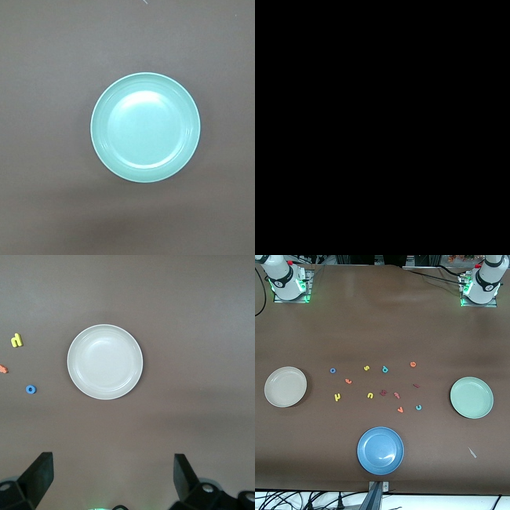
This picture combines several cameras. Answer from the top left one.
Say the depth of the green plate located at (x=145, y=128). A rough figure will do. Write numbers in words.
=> Fifty-seven centimetres.
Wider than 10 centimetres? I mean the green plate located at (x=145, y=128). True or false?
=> True.
